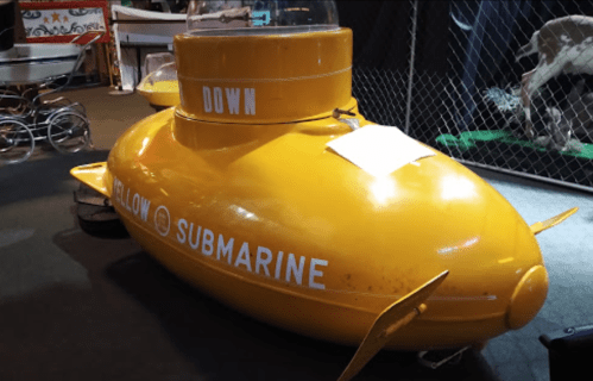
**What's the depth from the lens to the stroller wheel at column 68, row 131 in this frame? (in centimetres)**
Somewhere near 459.0 centimetres.

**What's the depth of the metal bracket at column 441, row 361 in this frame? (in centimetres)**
Somewhere near 221.3 centimetres.

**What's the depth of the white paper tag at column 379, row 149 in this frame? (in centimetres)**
Somewhere near 225.8 centimetres.

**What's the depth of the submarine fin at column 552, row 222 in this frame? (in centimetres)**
Somewhere near 229.8 centimetres.

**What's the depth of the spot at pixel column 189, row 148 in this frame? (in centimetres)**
Somewhere near 247.7 centimetres.

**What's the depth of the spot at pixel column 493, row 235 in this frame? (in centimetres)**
Somewhere near 201.7 centimetres.

